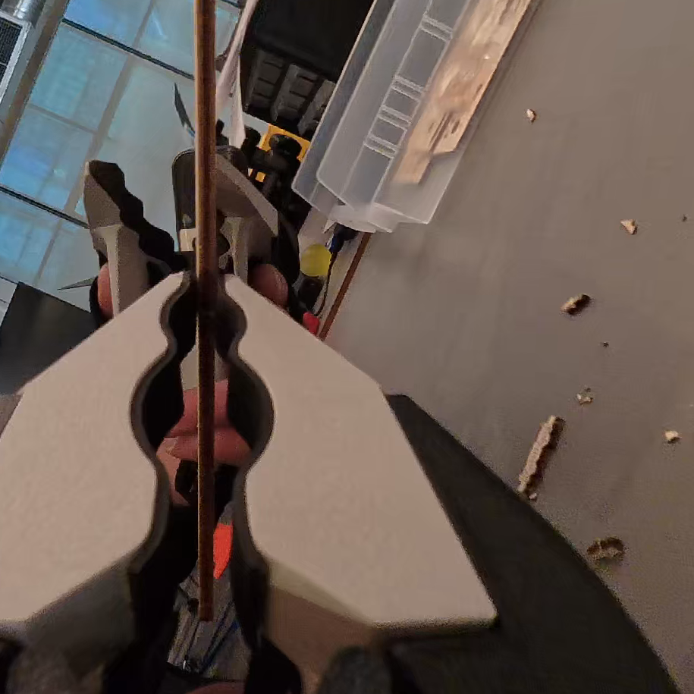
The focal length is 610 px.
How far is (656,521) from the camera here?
0.209m

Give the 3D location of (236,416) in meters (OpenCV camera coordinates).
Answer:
(-0.021, 0.012, 0.107)

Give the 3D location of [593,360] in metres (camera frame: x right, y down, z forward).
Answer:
(0.089, 0.005, 0.267)

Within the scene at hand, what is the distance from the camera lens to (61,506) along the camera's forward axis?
0.229 feet

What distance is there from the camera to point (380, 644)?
0.065 meters

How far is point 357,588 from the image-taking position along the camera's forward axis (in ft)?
0.228

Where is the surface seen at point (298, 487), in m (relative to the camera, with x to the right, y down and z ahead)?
(-0.007, 0.018, 0.080)

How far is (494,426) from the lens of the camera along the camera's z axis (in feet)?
1.014

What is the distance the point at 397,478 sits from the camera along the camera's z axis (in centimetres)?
8.5

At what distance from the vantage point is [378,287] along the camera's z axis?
589mm

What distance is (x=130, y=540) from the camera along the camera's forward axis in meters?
0.068

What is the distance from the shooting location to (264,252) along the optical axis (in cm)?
26.9
